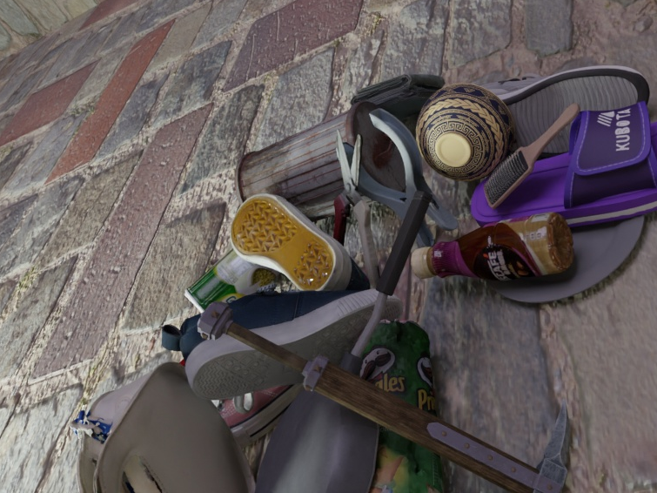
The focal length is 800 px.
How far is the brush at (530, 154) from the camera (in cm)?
81.6
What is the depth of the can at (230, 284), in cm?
103.1
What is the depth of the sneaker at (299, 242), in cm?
94.3
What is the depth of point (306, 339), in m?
0.751
